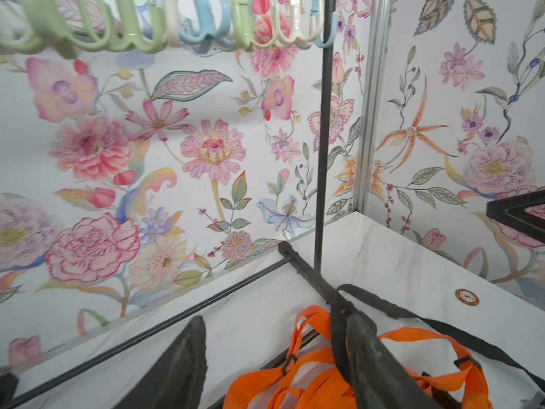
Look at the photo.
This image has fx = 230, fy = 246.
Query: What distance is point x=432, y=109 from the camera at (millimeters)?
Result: 562 millimeters
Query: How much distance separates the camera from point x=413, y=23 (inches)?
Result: 21.4 inches
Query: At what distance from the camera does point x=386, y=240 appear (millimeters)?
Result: 663 millimeters
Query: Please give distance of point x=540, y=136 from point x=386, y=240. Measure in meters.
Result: 0.370 meters
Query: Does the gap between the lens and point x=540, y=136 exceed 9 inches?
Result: Yes
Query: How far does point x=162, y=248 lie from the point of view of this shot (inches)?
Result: 21.0 inches
